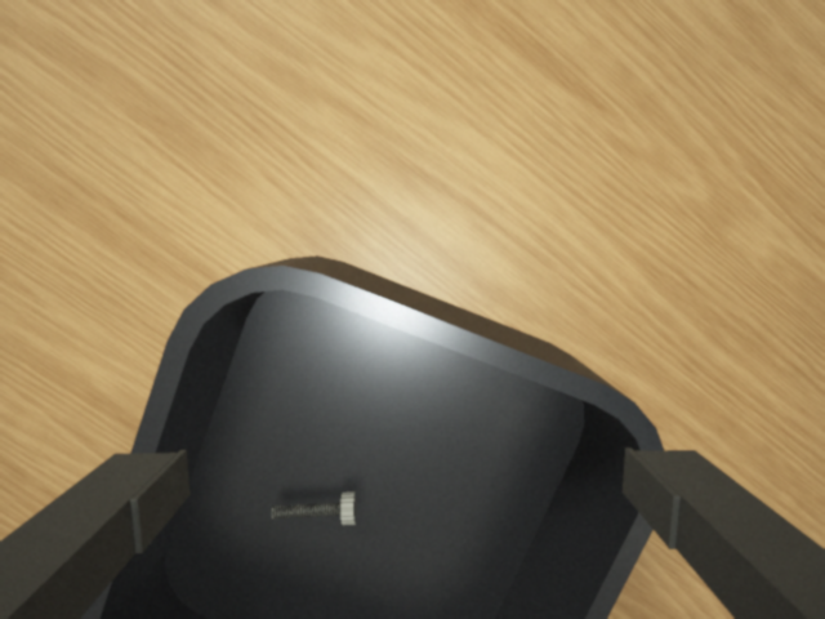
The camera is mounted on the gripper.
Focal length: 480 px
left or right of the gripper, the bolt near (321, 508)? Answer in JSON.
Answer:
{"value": "left"}
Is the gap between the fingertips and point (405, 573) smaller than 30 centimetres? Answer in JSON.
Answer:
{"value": true}
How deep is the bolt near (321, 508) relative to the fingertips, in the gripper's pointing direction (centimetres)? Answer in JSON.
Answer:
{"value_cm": 11.0}
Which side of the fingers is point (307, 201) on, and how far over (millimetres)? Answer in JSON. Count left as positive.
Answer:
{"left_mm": 44}
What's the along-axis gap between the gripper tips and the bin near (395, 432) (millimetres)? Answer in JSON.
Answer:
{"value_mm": 120}
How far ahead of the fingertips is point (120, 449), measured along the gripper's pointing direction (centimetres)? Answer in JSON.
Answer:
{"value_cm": 12.2}
